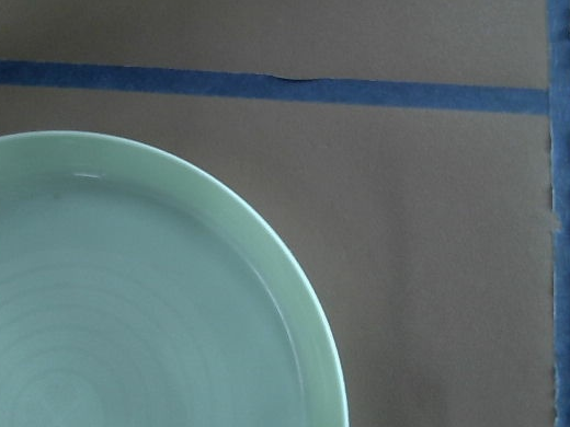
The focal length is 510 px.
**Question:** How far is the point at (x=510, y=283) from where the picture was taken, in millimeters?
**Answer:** That's 171 millimeters.

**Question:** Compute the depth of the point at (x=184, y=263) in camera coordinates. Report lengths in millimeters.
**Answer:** Its depth is about 169 millimeters.

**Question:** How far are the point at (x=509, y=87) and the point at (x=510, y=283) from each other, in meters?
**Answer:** The distance is about 0.070 meters.

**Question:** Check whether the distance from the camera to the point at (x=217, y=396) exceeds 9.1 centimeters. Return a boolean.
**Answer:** true

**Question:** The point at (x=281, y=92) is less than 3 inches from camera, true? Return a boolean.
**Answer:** false

